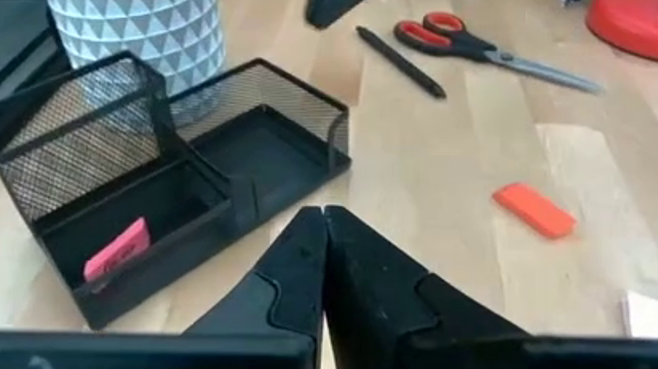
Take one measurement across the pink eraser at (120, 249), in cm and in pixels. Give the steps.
Real span ≈ 4.7 cm
Opposite edges: (83, 278), (148, 229)
Apparent span = √((148 − 83)² + (278 − 229)²) = 81 px
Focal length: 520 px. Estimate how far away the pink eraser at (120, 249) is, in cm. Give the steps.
Depth = focal length × real span ÷ apparent span = 520 × 4.7 ÷ 81 = 30.2 cm
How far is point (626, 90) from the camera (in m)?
0.437
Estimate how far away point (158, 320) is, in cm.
29.2
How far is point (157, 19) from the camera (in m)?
0.376
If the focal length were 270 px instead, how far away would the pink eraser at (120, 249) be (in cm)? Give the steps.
Depth = focal length × real span ÷ apparent span = 270 × 4.7 ÷ 81 = 15.7 cm
